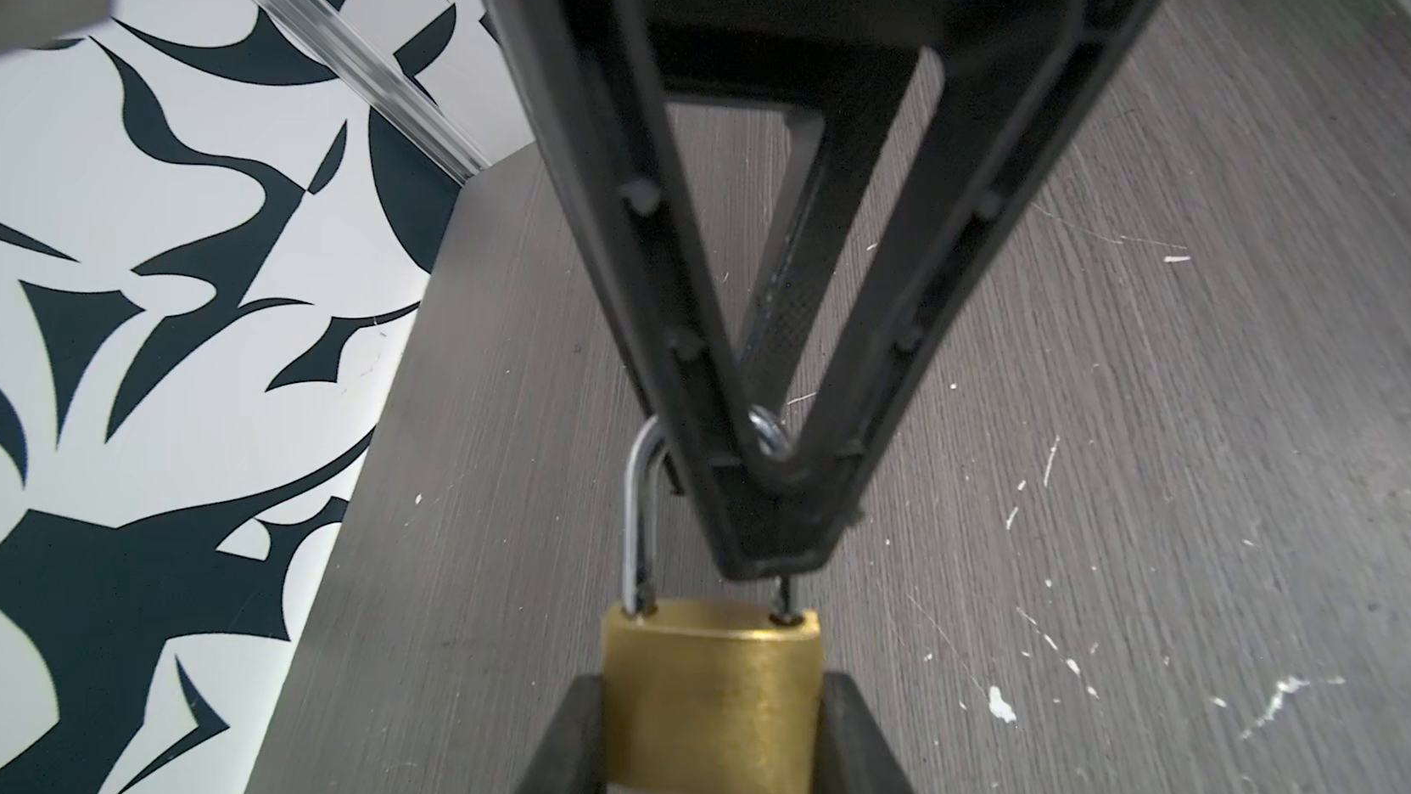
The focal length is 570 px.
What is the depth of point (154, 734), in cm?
41.7
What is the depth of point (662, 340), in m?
0.060
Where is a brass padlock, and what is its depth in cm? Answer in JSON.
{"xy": [712, 669], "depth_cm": 8.8}
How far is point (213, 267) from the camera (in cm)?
50.6
